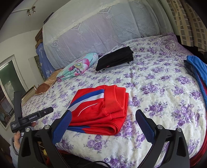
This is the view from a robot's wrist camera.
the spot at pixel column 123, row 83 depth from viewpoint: 34.1 centimeters
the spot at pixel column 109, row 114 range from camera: 18.7 centimeters
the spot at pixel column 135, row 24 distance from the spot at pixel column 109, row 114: 88.8 centimeters
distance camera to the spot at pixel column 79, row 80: 59.2 centimeters
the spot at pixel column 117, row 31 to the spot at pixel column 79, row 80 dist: 67.1 centimeters
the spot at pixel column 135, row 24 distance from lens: 58.6 centimeters
